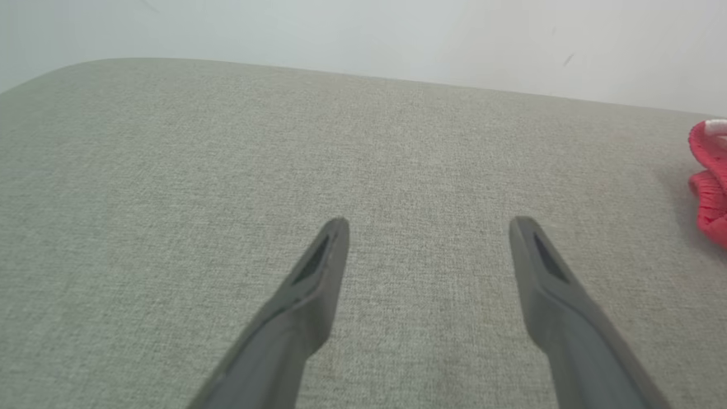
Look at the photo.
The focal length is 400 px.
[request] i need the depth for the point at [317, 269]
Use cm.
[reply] 9.0 centimeters
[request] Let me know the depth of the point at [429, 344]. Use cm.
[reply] 17.1 centimeters
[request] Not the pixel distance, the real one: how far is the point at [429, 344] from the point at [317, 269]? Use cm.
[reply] 10.1 centimeters
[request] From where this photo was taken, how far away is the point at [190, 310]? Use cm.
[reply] 18.7 centimeters
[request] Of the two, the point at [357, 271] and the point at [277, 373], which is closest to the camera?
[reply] The point at [277, 373]
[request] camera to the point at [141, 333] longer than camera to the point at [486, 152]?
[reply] Nope
